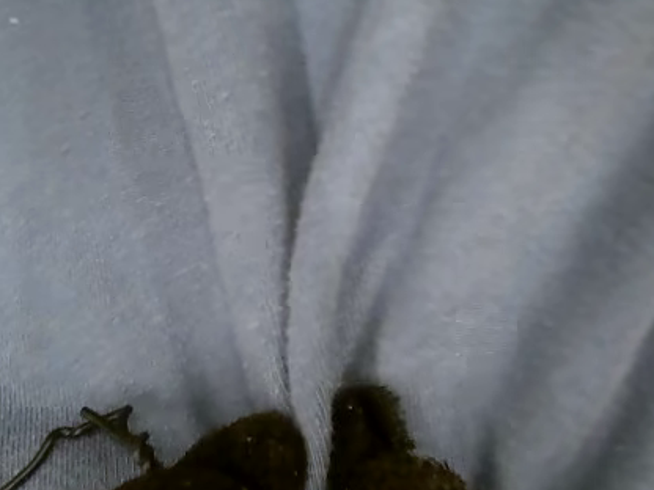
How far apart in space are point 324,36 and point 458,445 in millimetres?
83

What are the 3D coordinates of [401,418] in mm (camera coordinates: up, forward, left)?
(-33, 105, -14)

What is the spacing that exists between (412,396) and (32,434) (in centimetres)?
7.4

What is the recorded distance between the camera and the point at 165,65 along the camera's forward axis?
0.339ft

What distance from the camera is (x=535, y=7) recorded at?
10.4cm

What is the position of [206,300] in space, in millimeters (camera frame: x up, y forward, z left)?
(-11, 103, 24)

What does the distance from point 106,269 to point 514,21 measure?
0.092 meters

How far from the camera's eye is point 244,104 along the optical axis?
10.4 centimetres

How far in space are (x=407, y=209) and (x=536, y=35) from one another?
0.040 meters

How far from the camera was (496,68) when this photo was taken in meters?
0.104

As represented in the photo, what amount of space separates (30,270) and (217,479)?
0.184 feet

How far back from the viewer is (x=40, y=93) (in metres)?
0.103

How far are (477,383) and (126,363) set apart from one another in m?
0.068

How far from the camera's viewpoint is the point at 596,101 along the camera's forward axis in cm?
10.5

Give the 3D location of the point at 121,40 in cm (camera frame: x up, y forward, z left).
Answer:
(4.2, 10.3, 4.1)

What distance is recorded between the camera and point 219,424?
0.102m

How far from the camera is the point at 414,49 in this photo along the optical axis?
10.2 centimetres

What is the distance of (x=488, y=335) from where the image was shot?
10.7 centimetres
